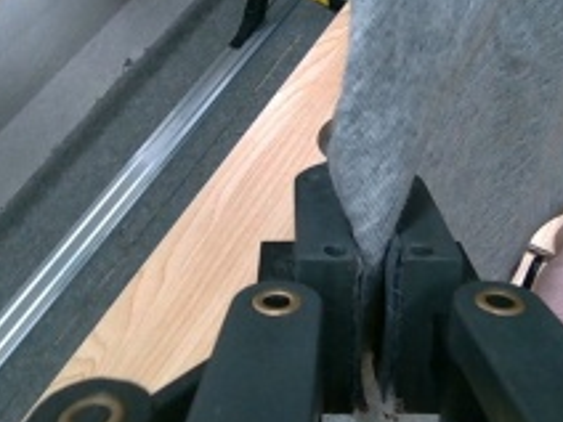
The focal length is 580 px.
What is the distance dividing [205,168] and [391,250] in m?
1.204

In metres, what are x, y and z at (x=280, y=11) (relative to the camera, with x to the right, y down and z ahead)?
(-0.003, -0.521, 1.479)

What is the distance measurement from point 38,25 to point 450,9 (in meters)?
1.807

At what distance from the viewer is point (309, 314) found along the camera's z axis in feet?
0.239

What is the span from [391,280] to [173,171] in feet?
4.045

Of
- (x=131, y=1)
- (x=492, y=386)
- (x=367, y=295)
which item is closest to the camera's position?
(x=492, y=386)

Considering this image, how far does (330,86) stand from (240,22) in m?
1.042

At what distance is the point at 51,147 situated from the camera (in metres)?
1.393

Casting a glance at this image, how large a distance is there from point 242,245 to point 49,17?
1.503 metres

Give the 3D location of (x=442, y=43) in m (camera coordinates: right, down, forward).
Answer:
(0.024, -0.025, 0.083)

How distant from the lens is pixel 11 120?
1474 mm

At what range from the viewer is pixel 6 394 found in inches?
43.43

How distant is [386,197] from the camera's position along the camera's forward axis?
89 millimetres

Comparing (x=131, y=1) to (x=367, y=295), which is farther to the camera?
(x=131, y=1)

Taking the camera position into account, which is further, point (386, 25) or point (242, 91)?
point (242, 91)

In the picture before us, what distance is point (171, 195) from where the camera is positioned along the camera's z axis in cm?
125.6

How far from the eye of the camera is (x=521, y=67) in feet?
0.522

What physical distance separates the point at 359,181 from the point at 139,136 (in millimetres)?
1315

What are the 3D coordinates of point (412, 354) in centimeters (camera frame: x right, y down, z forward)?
(1.9, 2.1, 8.4)

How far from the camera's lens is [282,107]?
504 millimetres

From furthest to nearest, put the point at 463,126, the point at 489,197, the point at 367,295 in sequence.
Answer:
1. the point at 489,197
2. the point at 463,126
3. the point at 367,295

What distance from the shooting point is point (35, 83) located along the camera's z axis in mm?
1525

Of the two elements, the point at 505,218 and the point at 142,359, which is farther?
the point at 142,359
